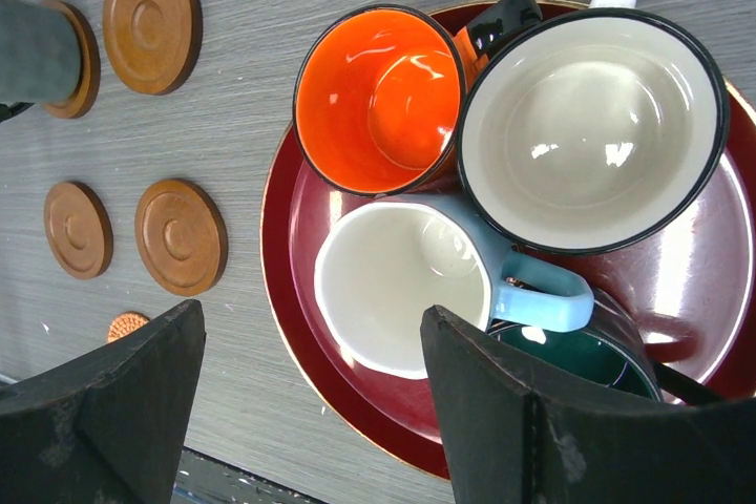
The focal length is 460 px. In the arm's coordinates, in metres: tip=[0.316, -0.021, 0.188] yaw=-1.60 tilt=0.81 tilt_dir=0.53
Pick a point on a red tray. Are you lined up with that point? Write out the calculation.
Red tray: pixel (689, 277)
Spot straight below the gripper: (439, 240)
Gap right in the image ≈ 0.131 m
Gap up in the image ≈ -0.010 m
Image right, in the arm's axes = (cos(yaw), sin(yaw)) = (cos(-1.60), sin(-1.60)) = (-0.029, -1.000)
Image up, in the arm's axes = (-sin(yaw), cos(yaw)) = (1.000, -0.029)
Move = gap right × image right + gap up × image up = 0.131 × (-0.029, -1.000) + (-0.010) × (1.000, -0.029) = (-0.014, -0.131) m
Goal = tip + move = (0.316, -0.021) + (-0.014, -0.131) = (0.302, -0.152) m
Distance to move = √((-0.014)² + (-0.131)²) = 0.132 m
Lined up (within 0.02 m)? 0.132 ≥ 0.02, so no
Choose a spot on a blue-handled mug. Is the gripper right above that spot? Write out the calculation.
Blue-handled mug: pixel (414, 254)
Spot straight below the gripper: (439, 240)
Gap right in the image ≈ -0.008 m
Gap up in the image ≈ -0.005 m
Image right, in the arm's axes = (cos(yaw), sin(yaw)) = (cos(-1.60), sin(-1.60)) = (-0.029, -1.000)
Image up, in the arm's axes = (-sin(yaw), cos(yaw)) = (1.000, -0.029)
Move = gap right × image right + gap up × image up = -0.008 × (-0.029, -1.000) + (-0.005) × (1.000, -0.029) = (-0.005, 0.008) m
Goal = tip + move = (0.316, -0.021) + (-0.005, 0.008) = (0.311, -0.013) m
Distance to move = √((-0.005)² + 0.008²) = 0.009 m
Lined up (within 0.02 m)? 0.009 < 0.02, so yes
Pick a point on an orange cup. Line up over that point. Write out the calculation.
Orange cup: pixel (386, 74)
Spot straight below the gripper: (439, 240)
Gap right in the image ≈ -0.037 m
Gap up in the image ≈ 0.103 m
Image right, in the arm's axes = (cos(yaw), sin(yaw)) = (cos(-1.60), sin(-1.60)) = (-0.029, -1.000)
Image up, in the arm's axes = (-sin(yaw), cos(yaw)) = (1.000, -0.029)
Move = gap right × image right + gap up × image up = -0.037 × (-0.029, -1.000) + 0.103 × (1.000, -0.029) = (0.104, 0.034) m
Goal = tip + move = (0.316, -0.021) + (0.104, 0.034) = (0.420, 0.013) m
Distance to move = √(0.104² + 0.034²) = 0.109 m
Lined up to begin with (within 0.02 m)? 0.109 ≥ 0.02, so no
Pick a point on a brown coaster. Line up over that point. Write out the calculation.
Brown coaster: pixel (180, 225)
Spot straight below the gripper: (439, 240)
Gap right in the image ≈ -0.241 m
Gap up in the image ≈ -0.008 m (as if seen from straight overhead; perspective puts the point's pixel above the landing spot)
Image right, in the arm's axes = (cos(yaw), sin(yaw)) = (cos(-1.60), sin(-1.60)) = (-0.029, -1.000)
Image up, in the arm's axes = (-sin(yaw), cos(yaw)) = (1.000, -0.029)
Move = gap right × image right + gap up × image up = -0.241 × (-0.029, -1.000) + (-0.008) × (1.000, -0.029) = (-0.001, 0.241) m
Goal = tip + move = (0.316, -0.021) + (-0.001, 0.241) = (0.315, 0.220) m
Distance to move = √((-0.001)² + 0.241²) = 0.241 m
Lined up to begin with (within 0.02 m)? 0.241 ≥ 0.02, so no
